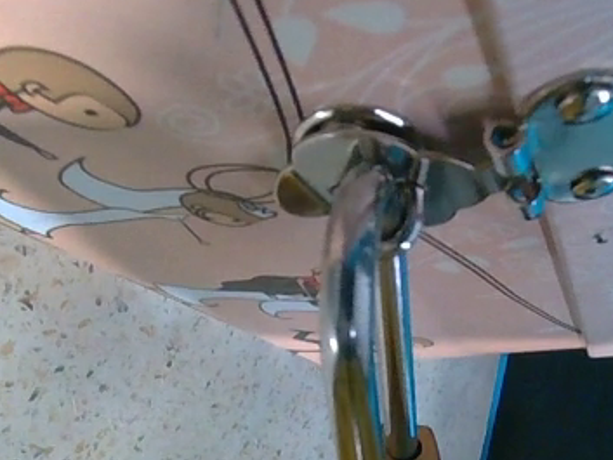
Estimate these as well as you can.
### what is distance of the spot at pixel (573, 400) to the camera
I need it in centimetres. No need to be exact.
The camera is 64 centimetres from the spot at pixel (573, 400).

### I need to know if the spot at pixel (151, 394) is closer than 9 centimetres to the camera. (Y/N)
N

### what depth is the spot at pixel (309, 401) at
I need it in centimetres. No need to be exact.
Its depth is about 28 centimetres.

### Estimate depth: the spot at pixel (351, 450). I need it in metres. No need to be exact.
About 0.06 metres.

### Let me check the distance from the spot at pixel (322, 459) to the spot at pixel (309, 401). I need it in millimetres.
It comes to 35 millimetres.

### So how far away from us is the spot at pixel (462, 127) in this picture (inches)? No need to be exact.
Around 3 inches.

